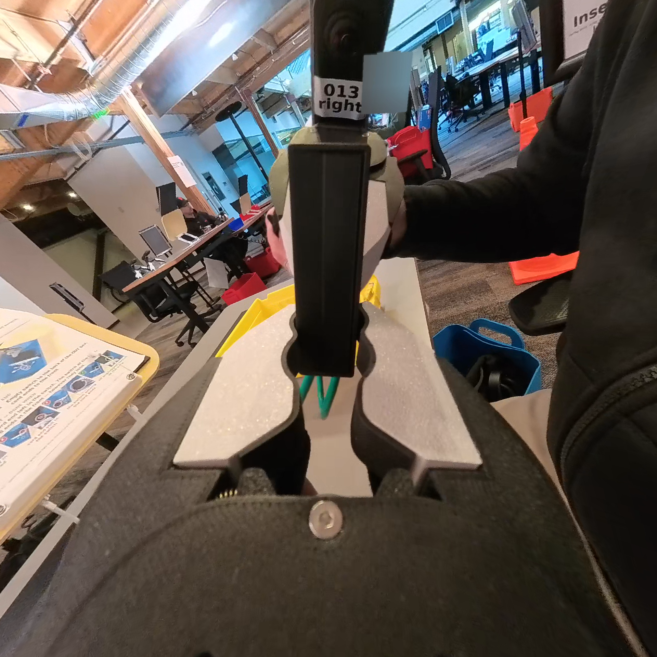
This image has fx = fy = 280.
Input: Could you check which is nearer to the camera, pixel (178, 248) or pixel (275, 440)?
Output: I'd say pixel (275, 440).
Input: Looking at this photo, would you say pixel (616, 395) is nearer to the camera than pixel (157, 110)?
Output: Yes.
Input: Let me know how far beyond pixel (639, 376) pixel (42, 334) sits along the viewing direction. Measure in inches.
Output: Something like 12.4 in.
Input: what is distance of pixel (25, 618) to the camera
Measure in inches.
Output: 15.7 in from the camera.
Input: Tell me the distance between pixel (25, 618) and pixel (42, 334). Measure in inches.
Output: approx 16.4 in
